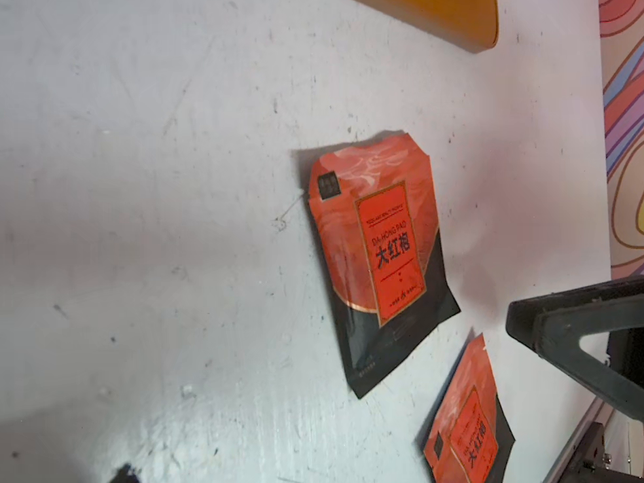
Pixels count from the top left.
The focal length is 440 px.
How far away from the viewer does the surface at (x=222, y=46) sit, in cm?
It's about 13.3 centimeters away.

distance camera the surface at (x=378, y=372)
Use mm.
I'd estimate 177 millimeters.

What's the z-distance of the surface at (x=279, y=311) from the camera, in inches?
5.7 inches.

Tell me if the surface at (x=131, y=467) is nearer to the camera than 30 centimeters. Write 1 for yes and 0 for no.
1

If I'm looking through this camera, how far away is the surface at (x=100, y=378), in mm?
Roughly 105 millimeters.

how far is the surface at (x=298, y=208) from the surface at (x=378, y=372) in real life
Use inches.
2.8 inches

